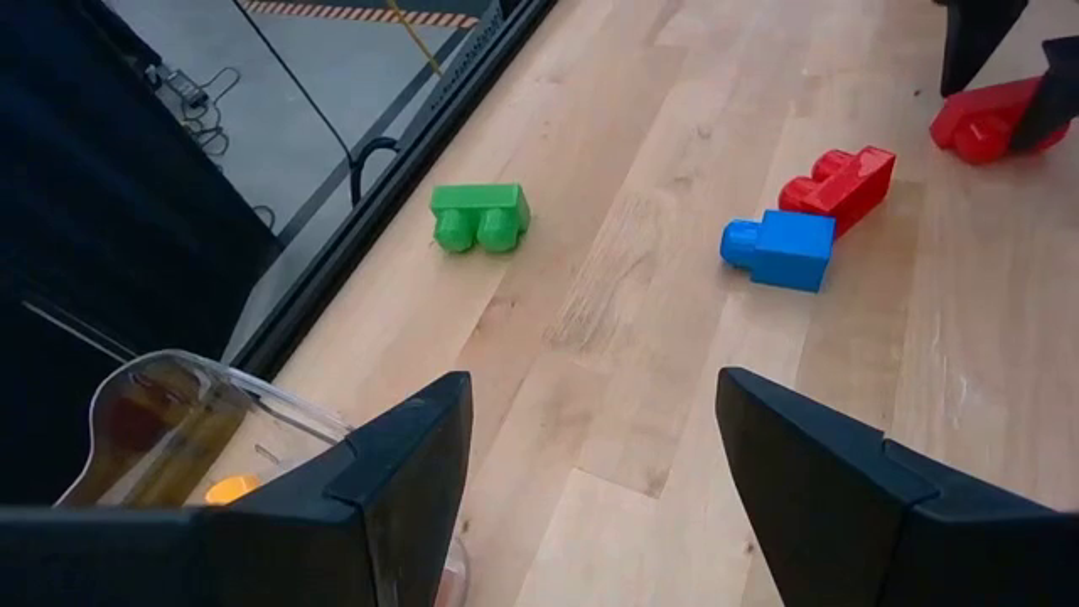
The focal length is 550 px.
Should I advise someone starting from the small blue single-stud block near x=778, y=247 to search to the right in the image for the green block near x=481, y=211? no
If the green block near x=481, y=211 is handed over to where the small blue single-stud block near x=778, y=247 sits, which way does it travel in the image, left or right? right
